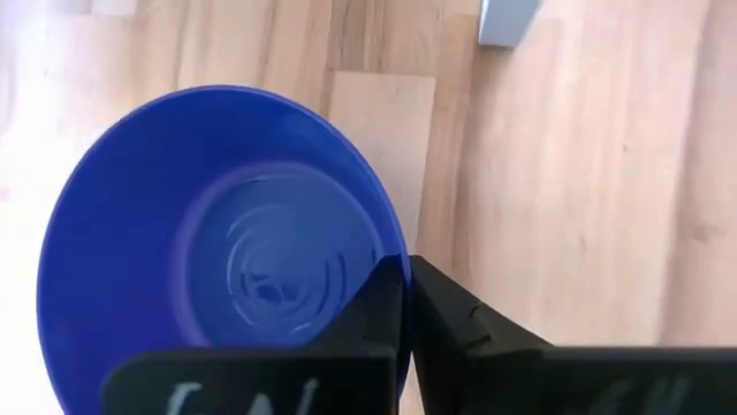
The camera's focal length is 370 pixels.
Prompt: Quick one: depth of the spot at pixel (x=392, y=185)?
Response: 153 mm

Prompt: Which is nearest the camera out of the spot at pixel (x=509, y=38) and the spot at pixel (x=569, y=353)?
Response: The spot at pixel (x=569, y=353)

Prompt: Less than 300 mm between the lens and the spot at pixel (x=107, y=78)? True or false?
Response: True

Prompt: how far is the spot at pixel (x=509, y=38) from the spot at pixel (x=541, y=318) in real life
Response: 108 mm

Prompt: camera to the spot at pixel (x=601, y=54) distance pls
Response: 142 mm

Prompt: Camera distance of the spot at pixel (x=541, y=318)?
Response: 144 mm

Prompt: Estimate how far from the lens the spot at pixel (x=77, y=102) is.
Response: 176 mm

